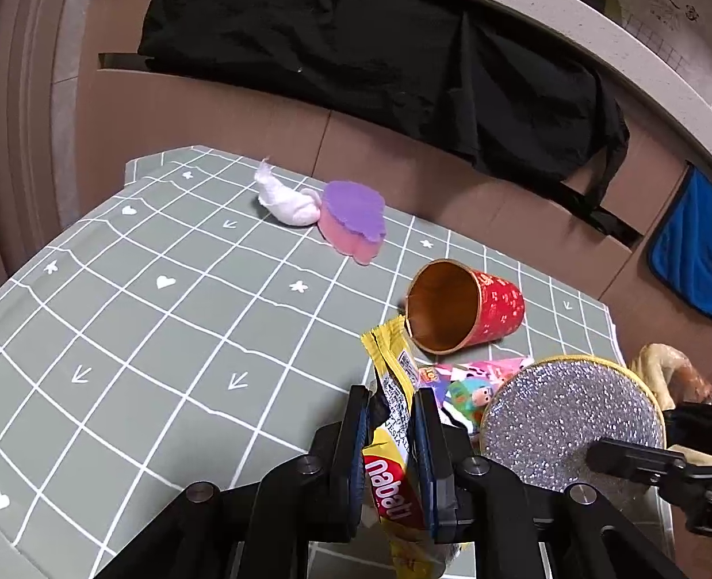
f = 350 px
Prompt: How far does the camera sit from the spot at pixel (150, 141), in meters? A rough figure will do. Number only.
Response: 0.45

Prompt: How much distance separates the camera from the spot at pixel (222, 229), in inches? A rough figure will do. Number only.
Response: 12

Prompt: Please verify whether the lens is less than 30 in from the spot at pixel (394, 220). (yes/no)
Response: Yes

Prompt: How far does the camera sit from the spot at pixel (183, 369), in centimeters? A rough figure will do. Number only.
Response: 19

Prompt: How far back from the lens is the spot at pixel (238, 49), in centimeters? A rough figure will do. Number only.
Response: 34

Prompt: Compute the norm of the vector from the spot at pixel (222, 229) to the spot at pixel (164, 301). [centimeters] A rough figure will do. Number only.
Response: 10

